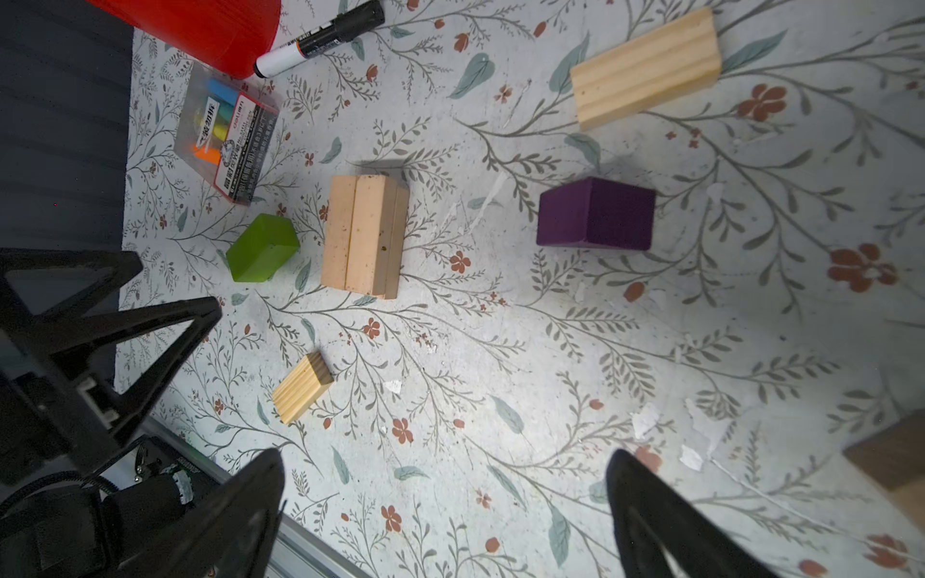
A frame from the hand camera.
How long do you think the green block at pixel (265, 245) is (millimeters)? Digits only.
70
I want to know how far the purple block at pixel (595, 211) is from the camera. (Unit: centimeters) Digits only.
15.3
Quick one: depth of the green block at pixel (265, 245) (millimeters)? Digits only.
270
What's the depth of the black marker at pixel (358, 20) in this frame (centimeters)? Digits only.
24.5
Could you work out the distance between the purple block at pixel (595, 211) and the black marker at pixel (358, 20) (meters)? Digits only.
0.225
